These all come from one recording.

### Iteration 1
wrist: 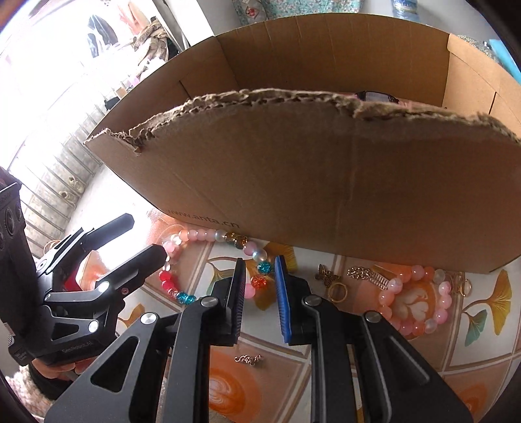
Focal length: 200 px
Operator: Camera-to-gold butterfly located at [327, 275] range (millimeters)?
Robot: The camera is separated from the gold butterfly located at [327, 275] by 123 mm.
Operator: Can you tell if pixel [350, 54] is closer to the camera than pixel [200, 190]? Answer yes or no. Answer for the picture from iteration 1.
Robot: no

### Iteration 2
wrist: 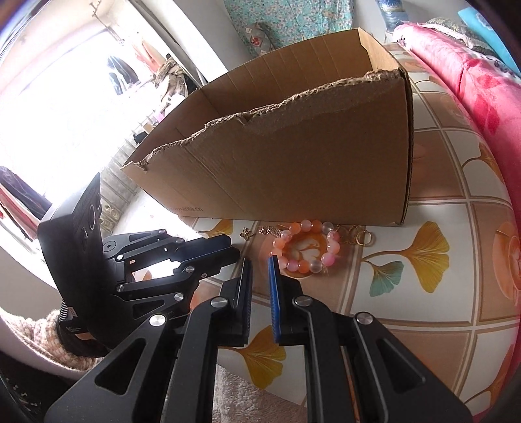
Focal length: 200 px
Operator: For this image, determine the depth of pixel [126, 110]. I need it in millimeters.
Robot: From where the picture was taken, pixel [126, 110] is about 1934 mm away.

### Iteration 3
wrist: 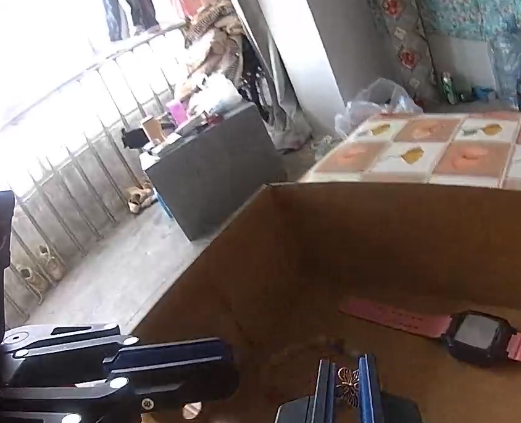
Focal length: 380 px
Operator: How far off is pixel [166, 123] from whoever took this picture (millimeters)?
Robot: In camera coordinates, pixel [166, 123] has a depth of 1815 mm.
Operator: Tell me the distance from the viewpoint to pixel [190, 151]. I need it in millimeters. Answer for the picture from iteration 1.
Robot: Pixel [190, 151] appears at a camera distance of 83 mm.
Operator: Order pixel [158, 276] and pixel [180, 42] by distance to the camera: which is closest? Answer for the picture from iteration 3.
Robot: For pixel [158, 276] versus pixel [180, 42], closer to the camera is pixel [158, 276].
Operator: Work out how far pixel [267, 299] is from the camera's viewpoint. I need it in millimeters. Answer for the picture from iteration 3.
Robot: Relative to the camera, pixel [267, 299] sits at a depth of 347 mm.
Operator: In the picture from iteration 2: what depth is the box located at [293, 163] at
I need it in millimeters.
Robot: The z-distance from the camera to the box located at [293, 163] is 112 mm.
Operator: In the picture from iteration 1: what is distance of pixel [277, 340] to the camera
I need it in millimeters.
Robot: Relative to the camera, pixel [277, 340] sits at a depth of 110 mm.
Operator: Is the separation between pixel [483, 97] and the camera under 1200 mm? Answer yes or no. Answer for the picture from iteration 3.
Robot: no
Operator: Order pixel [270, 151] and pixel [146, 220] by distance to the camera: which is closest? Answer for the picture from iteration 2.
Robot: Between pixel [146, 220] and pixel [270, 151], the nearer to the camera turns out to be pixel [270, 151].
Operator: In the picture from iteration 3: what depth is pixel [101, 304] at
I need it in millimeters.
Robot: The distance between the camera and pixel [101, 304] comes out to 1698 mm.
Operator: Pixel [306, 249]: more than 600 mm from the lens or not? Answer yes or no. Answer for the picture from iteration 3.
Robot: no
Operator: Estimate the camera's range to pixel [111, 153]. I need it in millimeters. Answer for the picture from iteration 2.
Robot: Pixel [111, 153] appears at a camera distance of 1926 mm.
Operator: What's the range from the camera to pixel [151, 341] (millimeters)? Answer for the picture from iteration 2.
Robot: The distance between the camera and pixel [151, 341] comes out to 53 mm.
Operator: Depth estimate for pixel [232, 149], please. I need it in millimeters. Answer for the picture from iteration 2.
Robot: The z-distance from the camera to pixel [232, 149] is 119 mm.
